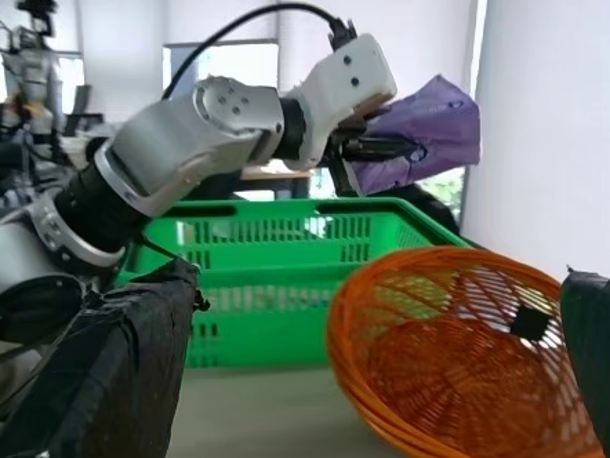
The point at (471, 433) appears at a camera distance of 0.41 meters.
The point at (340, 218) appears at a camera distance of 0.78 meters.
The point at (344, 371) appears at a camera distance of 0.38 meters.
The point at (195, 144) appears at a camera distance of 0.34 meters.
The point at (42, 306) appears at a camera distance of 0.35 meters.
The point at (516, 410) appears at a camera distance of 0.43 meters.
